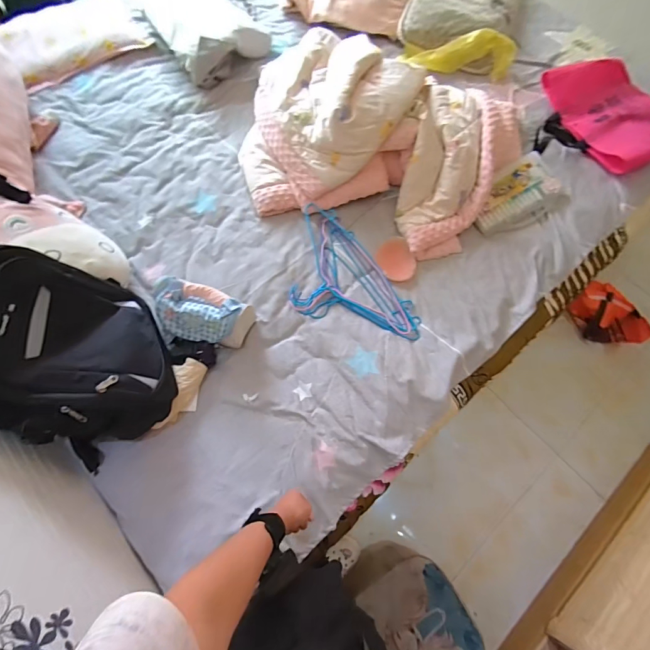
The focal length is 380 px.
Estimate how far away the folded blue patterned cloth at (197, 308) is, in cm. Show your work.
Endpoints: (154, 308), (255, 315)
Real size ≈ 22.8 cm
Size in pixels = sqrt((255 - 154)^2 + (315 - 308)^2) = 101 px
Distance = focal length * real size / size in pixels = 380 * 22.8 / 101 = 85.8 cm
